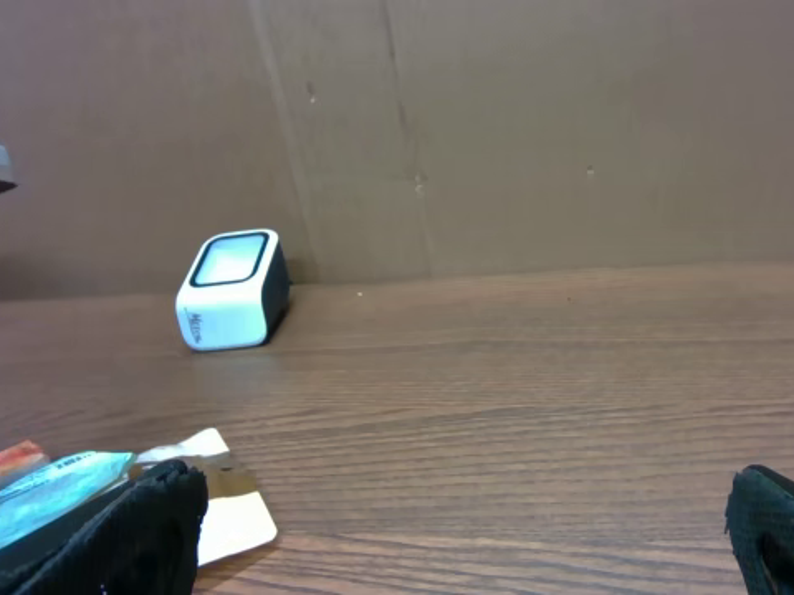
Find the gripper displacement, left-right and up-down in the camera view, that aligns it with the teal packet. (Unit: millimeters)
Shift it 253 millimetres to the left and 164 millimetres down.
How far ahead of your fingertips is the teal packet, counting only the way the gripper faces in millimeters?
About 160 millimetres, forward only.
